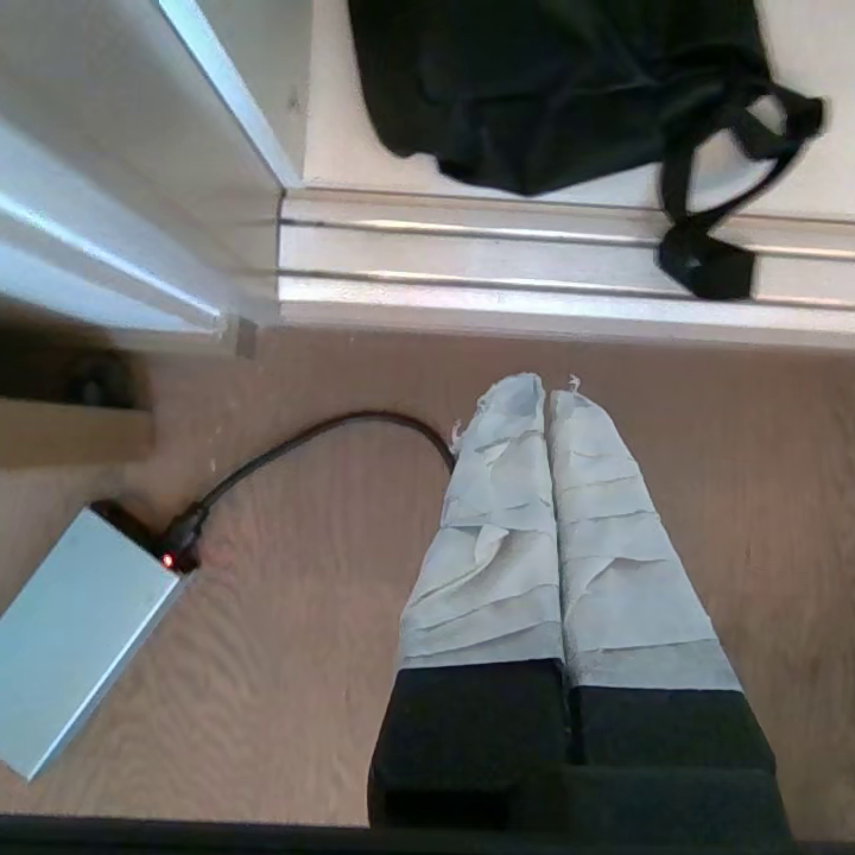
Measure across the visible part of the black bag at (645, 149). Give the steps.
Actual size ≈ 32.5 cm
Opposite edges: (390, 149), (799, 149)
Apparent size = 799 - 390 = 409 px
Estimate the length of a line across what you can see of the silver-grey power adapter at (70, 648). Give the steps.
Actual size ≈ 11.0 cm
Opposite edges: (10, 604), (113, 681)
Apparent size = sqrt((113 - 10)^2 + (681 - 604)^2) = 129 px
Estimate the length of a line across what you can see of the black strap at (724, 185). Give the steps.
Actual size ≈ 16.9 cm
Opposite edges: (683, 284), (769, 81)
Apparent size = sqrt((769 - 683)^2 + (284 - 81)^2) = 220 px
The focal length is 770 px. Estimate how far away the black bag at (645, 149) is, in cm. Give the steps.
Distance = focal length * actual size / apparent size = 770 * 32.5 / 409 = 61.2 cm
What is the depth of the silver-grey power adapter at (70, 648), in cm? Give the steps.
Distance = focal length * actual size / apparent size = 770 * 11.0 / 129 = 65.7 cm
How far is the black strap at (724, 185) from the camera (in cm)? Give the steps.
Distance = focal length * actual size / apparent size = 770 * 16.9 / 220 = 59.1 cm
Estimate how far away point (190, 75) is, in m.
0.428
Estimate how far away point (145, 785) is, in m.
0.702
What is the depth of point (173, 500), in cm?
71.0
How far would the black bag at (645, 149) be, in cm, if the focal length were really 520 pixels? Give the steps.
Distance = focal length * actual size / apparent size = 520 * 32.5 / 409 = 41.3 cm
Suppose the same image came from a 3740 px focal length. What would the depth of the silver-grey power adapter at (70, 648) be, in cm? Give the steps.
Distance = focal length * actual size / apparent size = 3740 * 11.0 / 129 = 318.9 cm
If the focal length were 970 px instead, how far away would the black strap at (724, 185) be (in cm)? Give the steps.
Distance = focal length * actual size / apparent size = 970 * 16.9 / 220 = 74.5 cm
